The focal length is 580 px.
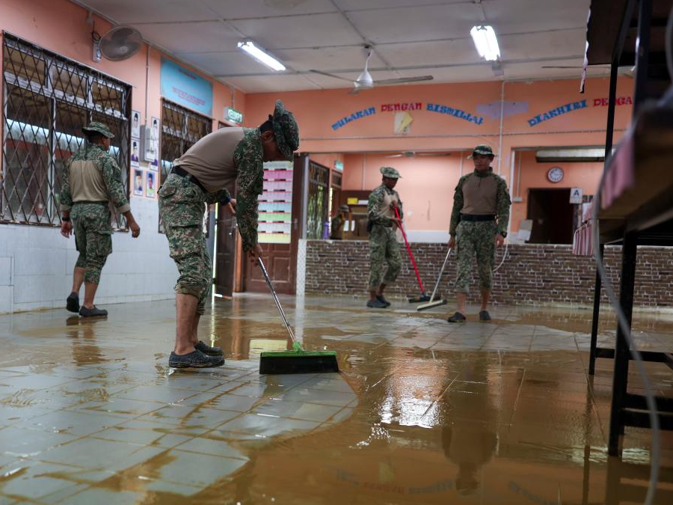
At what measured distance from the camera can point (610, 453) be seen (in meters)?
1.89

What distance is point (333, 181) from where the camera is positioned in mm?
12295

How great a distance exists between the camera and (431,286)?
8.73 meters

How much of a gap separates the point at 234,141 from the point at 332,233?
7.38m

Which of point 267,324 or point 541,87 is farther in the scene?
point 541,87

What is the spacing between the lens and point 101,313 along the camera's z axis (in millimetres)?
5313

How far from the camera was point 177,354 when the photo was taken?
310cm

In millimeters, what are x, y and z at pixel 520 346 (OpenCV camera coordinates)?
(1338, 681, 4250)

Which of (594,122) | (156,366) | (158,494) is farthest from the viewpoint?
(594,122)

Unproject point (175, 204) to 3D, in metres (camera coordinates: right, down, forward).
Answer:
(-0.85, -0.25, 3.07)

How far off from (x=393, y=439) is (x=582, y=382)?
4.91 ft

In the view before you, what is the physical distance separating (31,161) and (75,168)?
3.18ft

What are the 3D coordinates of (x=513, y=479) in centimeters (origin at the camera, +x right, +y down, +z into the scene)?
(50, 65, 166)

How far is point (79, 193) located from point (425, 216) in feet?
29.4

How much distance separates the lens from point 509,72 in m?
8.33

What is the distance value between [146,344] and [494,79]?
22.5ft

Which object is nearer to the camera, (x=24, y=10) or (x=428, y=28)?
(x=24, y=10)

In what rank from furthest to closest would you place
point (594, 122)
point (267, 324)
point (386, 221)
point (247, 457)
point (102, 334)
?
point (594, 122) > point (386, 221) > point (267, 324) > point (102, 334) > point (247, 457)

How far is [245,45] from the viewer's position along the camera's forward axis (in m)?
7.39

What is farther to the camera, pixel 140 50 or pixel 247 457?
pixel 140 50

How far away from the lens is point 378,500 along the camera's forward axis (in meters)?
1.50

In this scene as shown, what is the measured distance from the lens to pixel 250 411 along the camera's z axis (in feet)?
7.49

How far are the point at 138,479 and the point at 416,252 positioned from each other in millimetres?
7531
